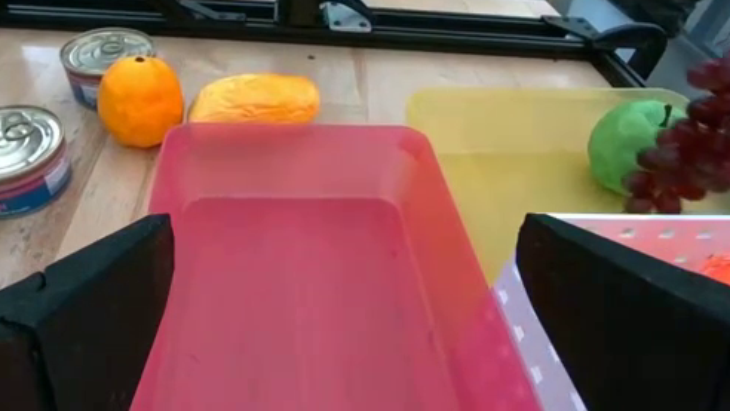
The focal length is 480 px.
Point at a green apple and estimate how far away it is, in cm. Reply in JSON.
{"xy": [626, 129], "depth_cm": 38.4}
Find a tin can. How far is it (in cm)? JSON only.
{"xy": [0, 153], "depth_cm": 34.6}
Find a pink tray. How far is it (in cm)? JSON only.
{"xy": [333, 318], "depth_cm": 31.4}
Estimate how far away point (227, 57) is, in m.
0.55
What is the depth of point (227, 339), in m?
0.30
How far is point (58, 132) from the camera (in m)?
0.37
